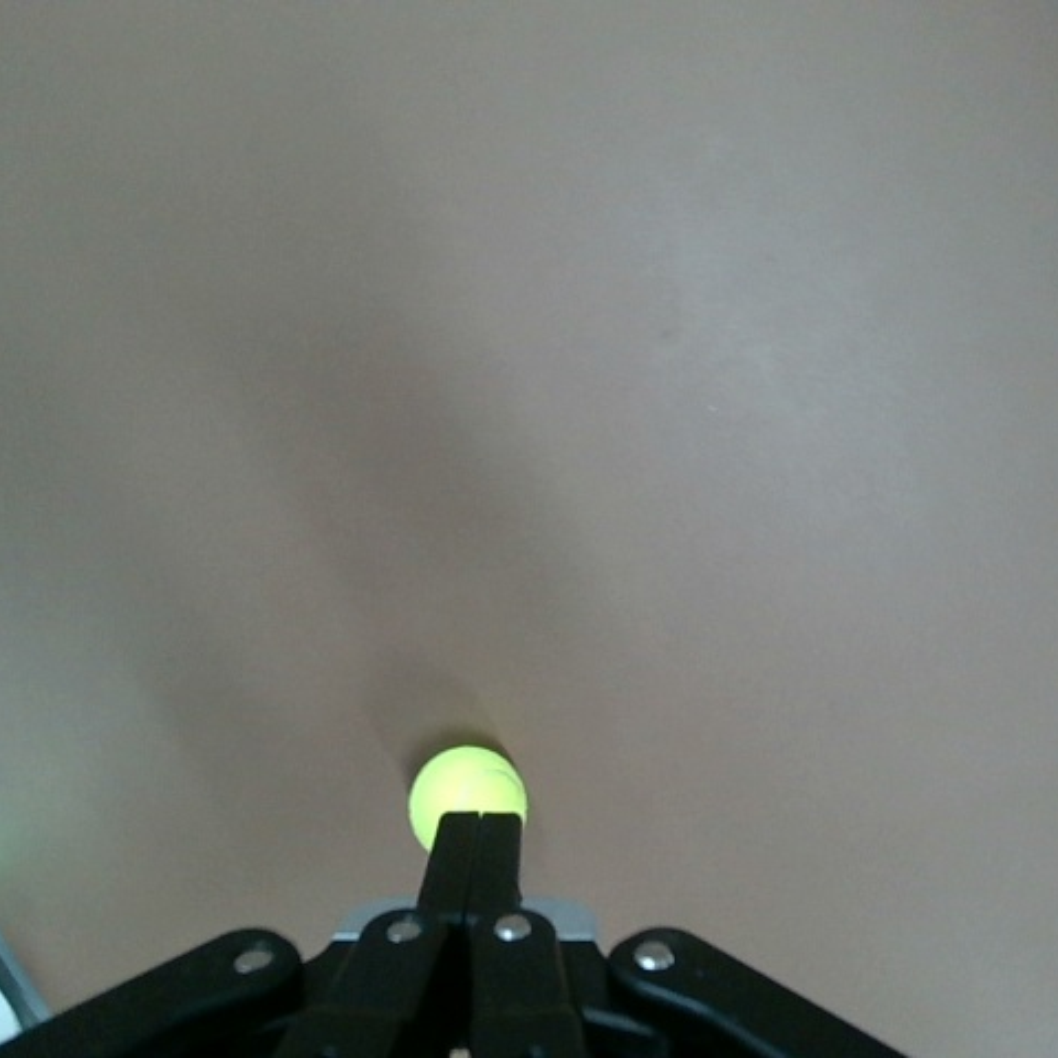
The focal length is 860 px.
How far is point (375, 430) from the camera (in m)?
0.463
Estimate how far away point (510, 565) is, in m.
0.476
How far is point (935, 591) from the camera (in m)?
0.467
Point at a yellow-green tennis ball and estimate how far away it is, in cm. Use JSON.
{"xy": [468, 776], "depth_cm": 47.2}
